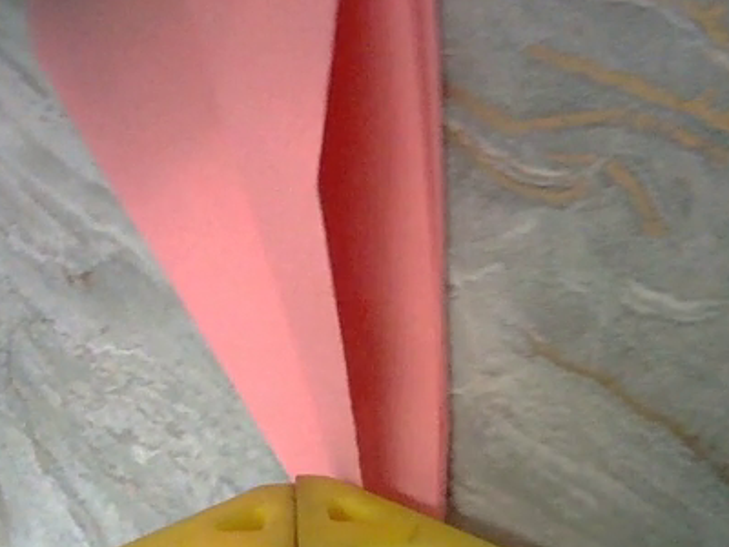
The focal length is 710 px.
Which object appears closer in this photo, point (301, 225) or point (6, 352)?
point (301, 225)

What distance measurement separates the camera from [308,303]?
10.4 centimetres

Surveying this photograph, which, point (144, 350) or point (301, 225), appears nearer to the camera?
point (301, 225)

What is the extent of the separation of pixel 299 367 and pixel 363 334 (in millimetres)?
15

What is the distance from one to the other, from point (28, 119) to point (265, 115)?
7.6 centimetres

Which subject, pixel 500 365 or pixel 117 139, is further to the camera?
pixel 117 139

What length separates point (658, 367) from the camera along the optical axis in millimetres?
76

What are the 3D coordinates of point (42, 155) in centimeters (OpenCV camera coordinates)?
(-7.0, -2.5, 14.7)

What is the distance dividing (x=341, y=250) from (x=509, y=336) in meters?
0.025

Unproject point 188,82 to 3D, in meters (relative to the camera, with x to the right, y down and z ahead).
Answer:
(-0.028, -0.031, 0.111)

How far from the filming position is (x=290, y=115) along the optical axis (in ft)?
0.323

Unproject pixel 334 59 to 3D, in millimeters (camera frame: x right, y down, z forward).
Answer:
(-4, -28, 91)

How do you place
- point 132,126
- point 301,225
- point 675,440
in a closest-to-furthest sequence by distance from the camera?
point 675,440 < point 301,225 < point 132,126

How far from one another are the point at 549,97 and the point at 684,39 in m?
0.014

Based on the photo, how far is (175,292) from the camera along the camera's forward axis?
126 millimetres

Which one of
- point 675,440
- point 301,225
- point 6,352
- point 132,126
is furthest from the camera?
point 6,352

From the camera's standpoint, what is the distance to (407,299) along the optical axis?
9.2 cm

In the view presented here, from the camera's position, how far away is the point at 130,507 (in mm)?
155

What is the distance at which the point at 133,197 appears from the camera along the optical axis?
126 millimetres

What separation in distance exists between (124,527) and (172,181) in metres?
0.086

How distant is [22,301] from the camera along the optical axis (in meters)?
0.169

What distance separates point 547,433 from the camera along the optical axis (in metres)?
0.086

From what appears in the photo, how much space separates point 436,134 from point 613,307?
0.028 m
